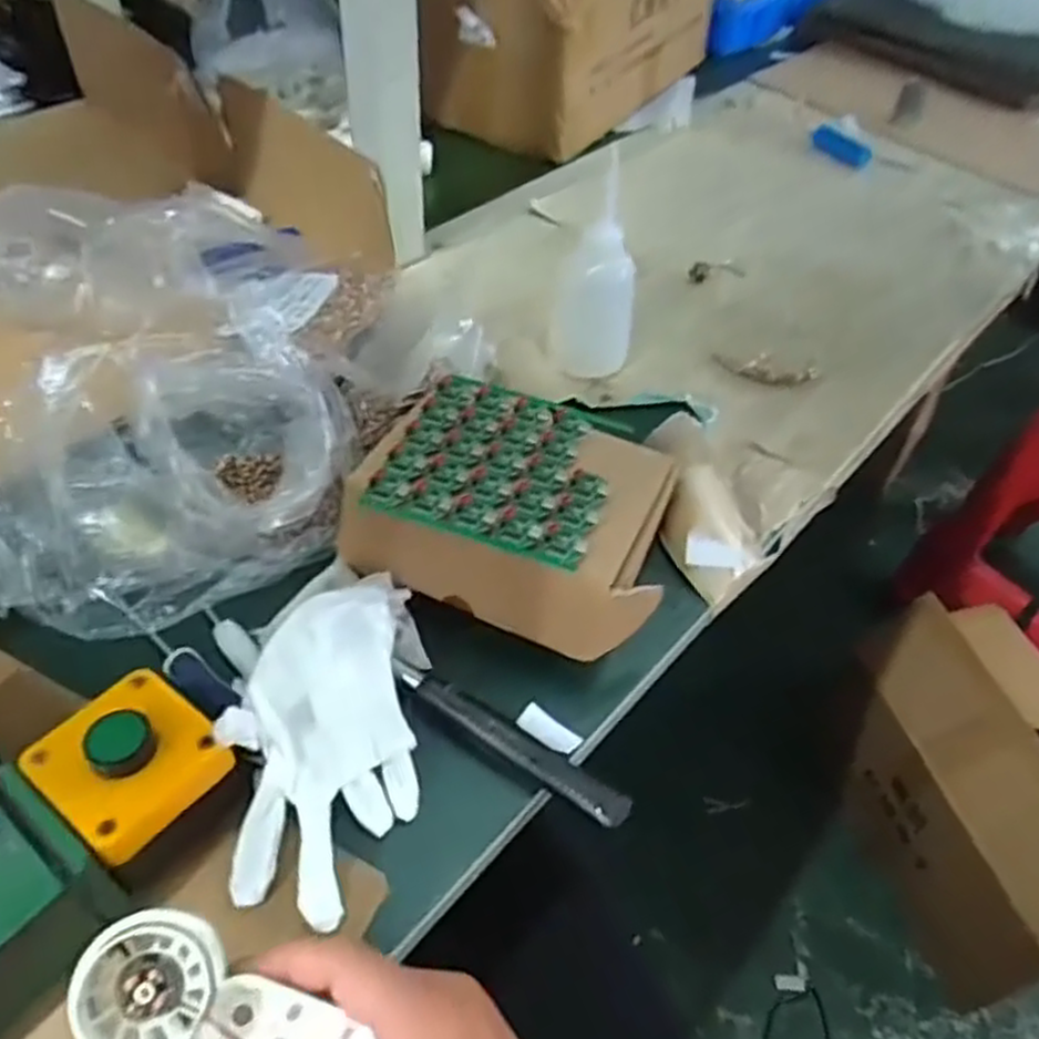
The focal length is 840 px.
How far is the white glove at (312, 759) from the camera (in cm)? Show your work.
Endpoints: (310, 598), (329, 934)
Real size ≈ 17.1 cm
Apparent size = √((329 - 310)² + (934 - 598)²) = 337 px
Distance = focal length · real size / apparent size = 840 · 17.1 / 337 = 42.6 cm
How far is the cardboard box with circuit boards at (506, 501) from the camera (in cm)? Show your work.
Endpoints: (351, 472), (661, 599)
Real size ≈ 20.1 cm
Apparent size = √((661 - 351)² + (599 - 472)²) = 335 px
Distance = focal length · real size / apparent size = 840 · 20.1 / 335 = 50.4 cm
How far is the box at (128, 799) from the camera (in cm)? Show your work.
Endpoints: (18, 670), (187, 857)
Real size ≈ 11.8 cm
Apparent size = √((187 - 18)² + (857 - 670)²) = 252 px
Distance = focal length · real size / apparent size = 840 · 11.8 / 252 = 39.3 cm
